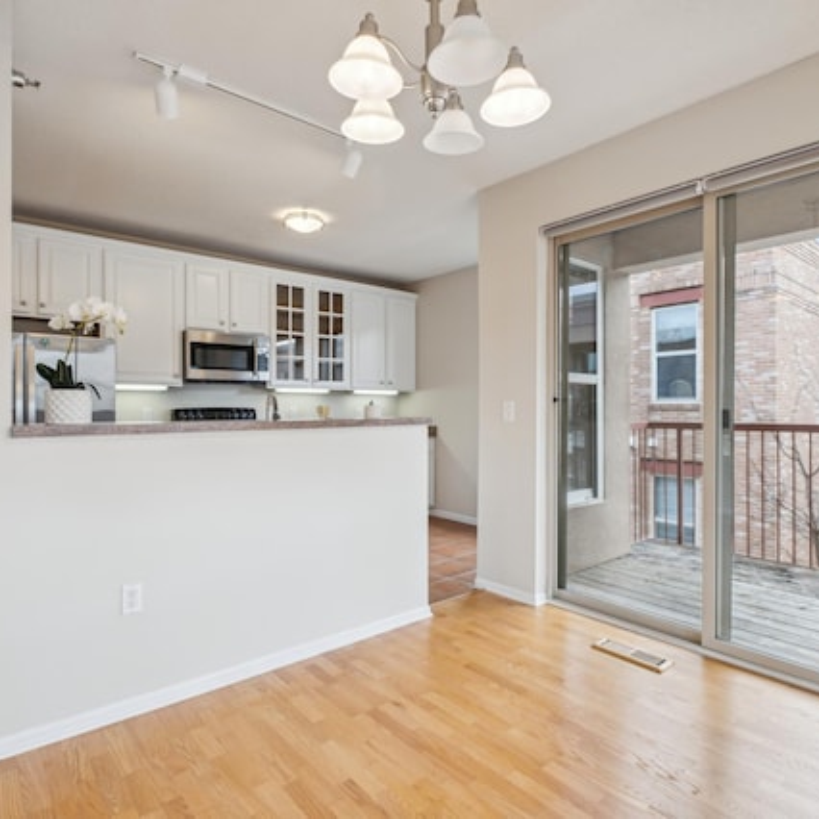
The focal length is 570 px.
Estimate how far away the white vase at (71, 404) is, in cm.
215.6
